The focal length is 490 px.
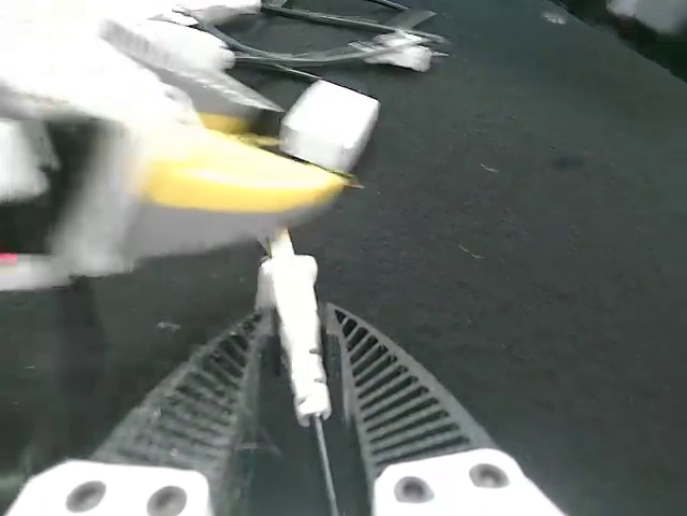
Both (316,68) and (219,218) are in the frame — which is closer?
(219,218)

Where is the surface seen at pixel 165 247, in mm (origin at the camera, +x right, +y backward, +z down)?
(-35, -100, -1)

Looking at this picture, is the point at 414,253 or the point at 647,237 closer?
the point at 414,253

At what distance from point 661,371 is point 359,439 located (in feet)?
0.644

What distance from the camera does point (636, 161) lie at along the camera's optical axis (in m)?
0.296

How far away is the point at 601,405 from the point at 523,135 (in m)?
0.162

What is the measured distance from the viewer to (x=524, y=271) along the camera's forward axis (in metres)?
0.239

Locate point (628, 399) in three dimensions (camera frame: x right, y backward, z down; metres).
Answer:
(0.125, -0.210, 0.064)

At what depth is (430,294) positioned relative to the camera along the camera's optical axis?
22.5 cm

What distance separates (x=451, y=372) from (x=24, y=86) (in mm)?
178

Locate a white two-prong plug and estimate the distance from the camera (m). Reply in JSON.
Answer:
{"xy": [292, 312], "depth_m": 0.120}

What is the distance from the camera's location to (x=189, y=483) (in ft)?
0.238

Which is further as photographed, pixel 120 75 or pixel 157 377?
pixel 157 377

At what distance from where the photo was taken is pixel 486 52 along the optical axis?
0.340 metres

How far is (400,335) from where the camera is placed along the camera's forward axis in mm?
211

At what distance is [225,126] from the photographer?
0.152 m

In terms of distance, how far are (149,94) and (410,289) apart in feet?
0.509

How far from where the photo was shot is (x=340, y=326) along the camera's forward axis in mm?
119
